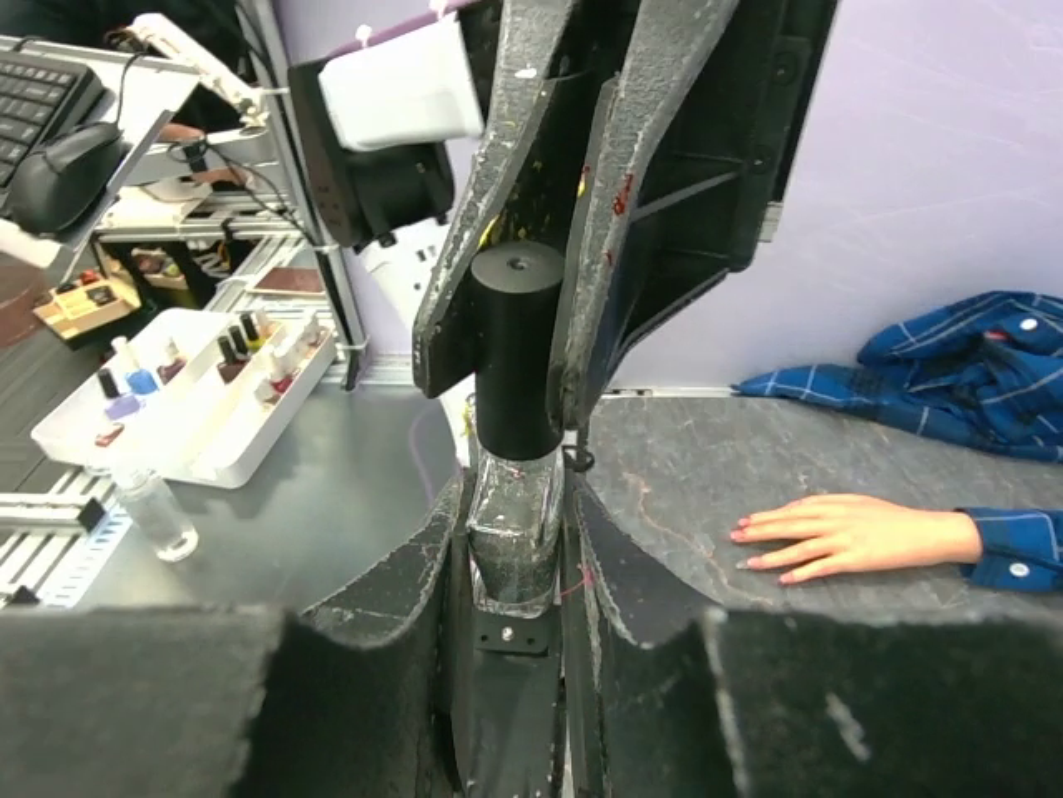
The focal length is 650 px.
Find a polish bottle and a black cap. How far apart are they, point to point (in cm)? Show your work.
Polish bottle: at (142, 383), depth ≈ 80.0 cm
Black cap: at (105, 374), depth ≈ 78.2 cm
Difference in the image plane ≈ 3.6 cm
Depth difference = 80.0 − 78.2 = 1.8 cm
Distance = √(difference in the image plane² + depth difference²) = √(3.6² + 1.8²) = 4.0 cm
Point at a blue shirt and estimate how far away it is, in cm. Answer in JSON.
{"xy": [969, 374], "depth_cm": 70.0}
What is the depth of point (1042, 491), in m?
0.641
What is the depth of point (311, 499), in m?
0.700
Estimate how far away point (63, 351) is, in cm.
226.7
